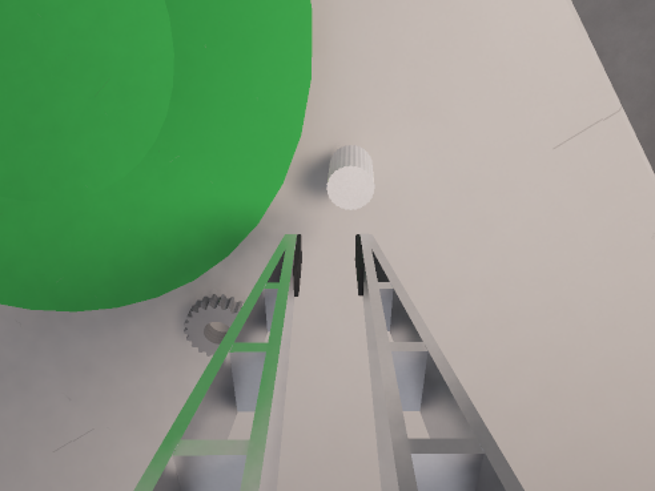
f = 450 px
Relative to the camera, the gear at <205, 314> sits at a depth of 20.8 centimeters.
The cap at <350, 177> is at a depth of 15.5 centimeters.
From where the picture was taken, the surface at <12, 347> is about 23.7 centimeters away.
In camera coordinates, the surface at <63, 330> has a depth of 22.9 centimeters.
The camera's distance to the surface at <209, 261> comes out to 18.6 centimeters.
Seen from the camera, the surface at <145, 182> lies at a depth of 17.8 centimeters.
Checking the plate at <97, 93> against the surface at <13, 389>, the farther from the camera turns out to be the surface at <13, 389>.
